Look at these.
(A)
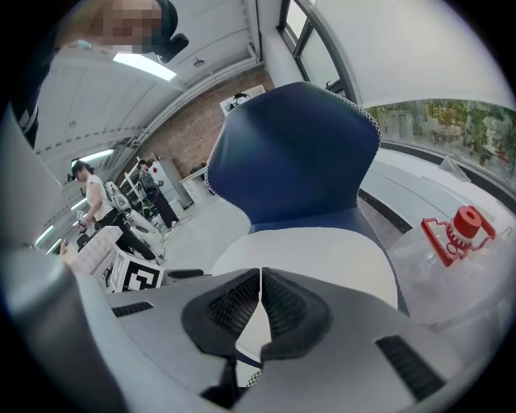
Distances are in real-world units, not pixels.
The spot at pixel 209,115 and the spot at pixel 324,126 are 3.68 meters apart.
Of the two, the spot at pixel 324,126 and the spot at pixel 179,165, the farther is the spot at pixel 179,165.
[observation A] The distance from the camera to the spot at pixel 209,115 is 2.70 meters.
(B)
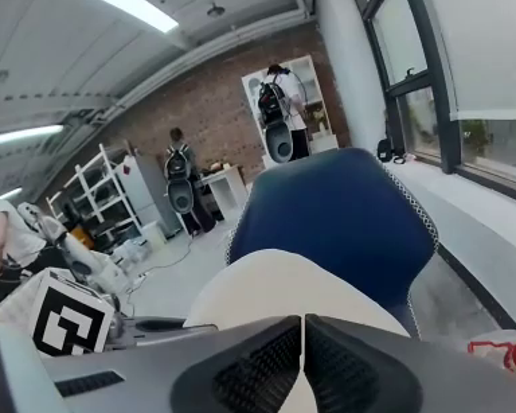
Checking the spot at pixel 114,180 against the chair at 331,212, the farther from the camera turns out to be the spot at pixel 114,180.
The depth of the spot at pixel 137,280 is 2.56 meters.
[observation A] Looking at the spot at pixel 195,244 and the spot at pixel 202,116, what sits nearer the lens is the spot at pixel 195,244.
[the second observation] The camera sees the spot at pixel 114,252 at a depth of 3.16 meters.
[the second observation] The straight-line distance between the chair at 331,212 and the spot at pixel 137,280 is 2.96 meters.
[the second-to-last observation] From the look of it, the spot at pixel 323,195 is 0.31 meters from the camera.
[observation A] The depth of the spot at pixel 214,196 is 3.12 meters.
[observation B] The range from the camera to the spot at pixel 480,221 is 0.56 meters.
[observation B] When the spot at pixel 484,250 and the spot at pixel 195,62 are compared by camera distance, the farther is the spot at pixel 195,62.
